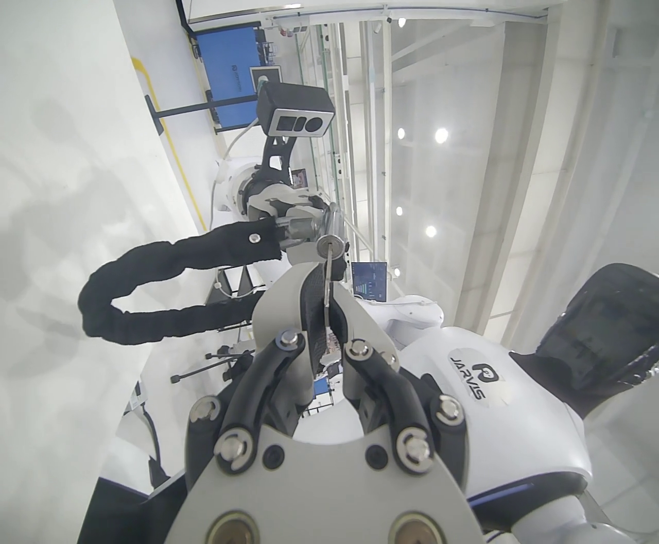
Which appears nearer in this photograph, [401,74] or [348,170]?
[401,74]

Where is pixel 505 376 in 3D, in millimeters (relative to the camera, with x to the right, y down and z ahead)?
(260, 134, 344)

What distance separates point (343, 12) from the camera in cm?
315.5

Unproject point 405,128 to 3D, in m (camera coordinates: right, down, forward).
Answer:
(1.575, -3.041, 4.725)

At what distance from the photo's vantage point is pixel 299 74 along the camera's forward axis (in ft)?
14.504

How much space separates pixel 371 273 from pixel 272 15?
153.39 inches

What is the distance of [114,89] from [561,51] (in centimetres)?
544.8

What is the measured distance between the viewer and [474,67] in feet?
12.045

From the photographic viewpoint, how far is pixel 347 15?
10.526 ft

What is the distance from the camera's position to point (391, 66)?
4347 mm

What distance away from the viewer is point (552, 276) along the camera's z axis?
4.310 metres

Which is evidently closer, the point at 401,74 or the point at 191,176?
the point at 191,176

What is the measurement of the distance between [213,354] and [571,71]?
236.49 inches

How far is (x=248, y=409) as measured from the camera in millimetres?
69

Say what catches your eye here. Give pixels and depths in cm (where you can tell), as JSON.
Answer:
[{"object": "silver lock cylinder", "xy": [330, 243]}, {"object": "thin metal key", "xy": [326, 298], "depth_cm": 11.7}, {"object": "black fabric sleeve", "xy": [145, 265]}]

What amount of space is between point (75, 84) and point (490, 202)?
211.13 inches

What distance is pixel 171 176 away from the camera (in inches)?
21.19

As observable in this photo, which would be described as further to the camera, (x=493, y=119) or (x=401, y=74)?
(x=401, y=74)
